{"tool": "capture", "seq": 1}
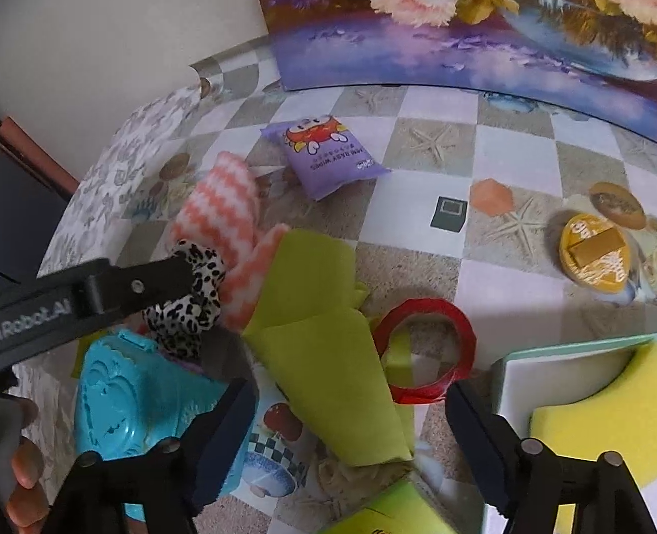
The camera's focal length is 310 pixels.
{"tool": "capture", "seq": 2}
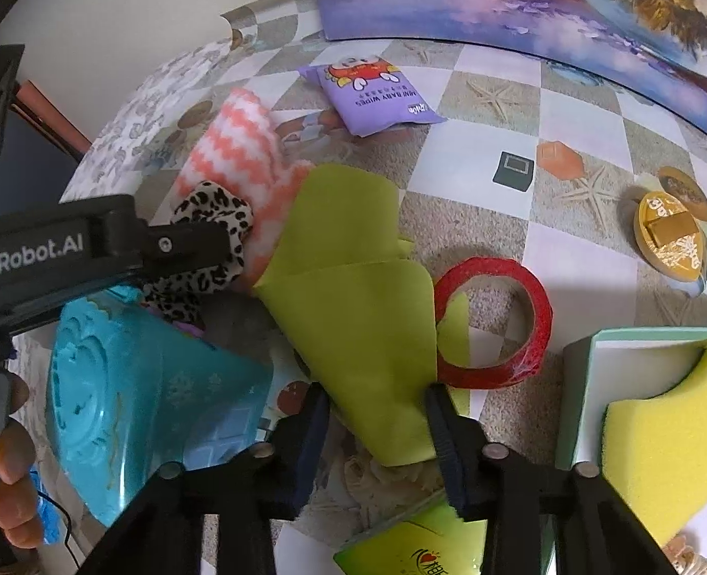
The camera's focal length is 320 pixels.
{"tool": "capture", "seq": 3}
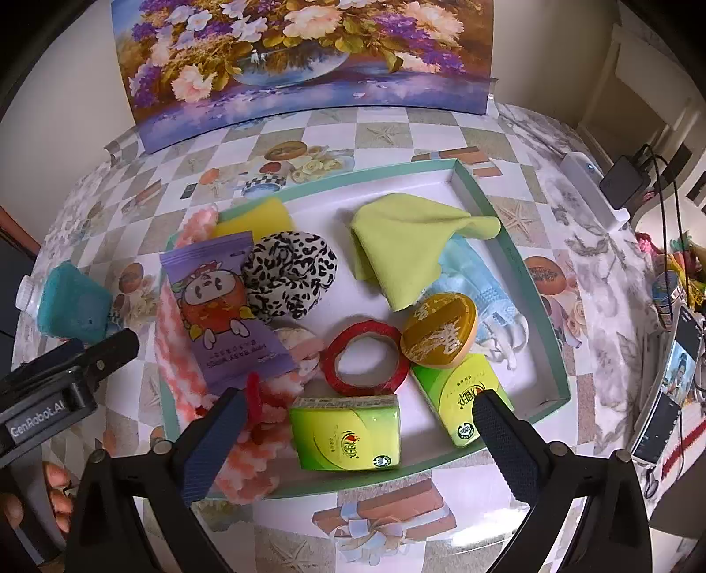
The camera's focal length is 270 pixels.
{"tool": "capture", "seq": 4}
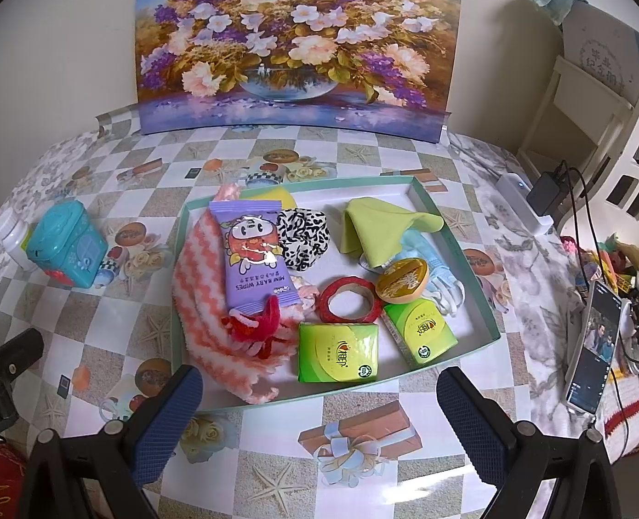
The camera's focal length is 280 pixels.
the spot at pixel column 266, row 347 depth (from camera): 208 millimeters
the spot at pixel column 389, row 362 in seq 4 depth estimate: 233 millimeters
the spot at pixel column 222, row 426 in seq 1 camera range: 79 millimeters
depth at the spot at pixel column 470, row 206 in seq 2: 147 millimeters
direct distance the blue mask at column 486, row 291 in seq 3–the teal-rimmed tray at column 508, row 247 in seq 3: 56 millimeters
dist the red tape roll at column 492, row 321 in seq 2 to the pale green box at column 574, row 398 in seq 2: 50 millimeters
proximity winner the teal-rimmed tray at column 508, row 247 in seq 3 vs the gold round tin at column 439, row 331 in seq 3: The gold round tin
